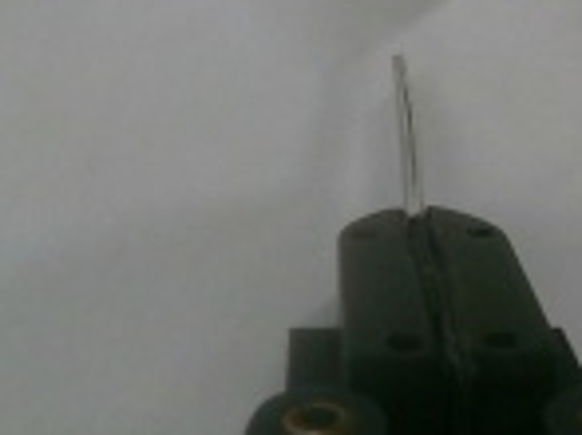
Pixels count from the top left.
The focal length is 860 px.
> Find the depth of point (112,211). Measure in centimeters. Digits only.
11.9
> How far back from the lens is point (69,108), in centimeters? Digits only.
12.0
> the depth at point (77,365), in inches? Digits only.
4.5
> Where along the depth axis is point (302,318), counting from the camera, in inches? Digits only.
4.7
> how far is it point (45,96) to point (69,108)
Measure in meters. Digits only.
0.004
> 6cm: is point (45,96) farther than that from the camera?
Yes
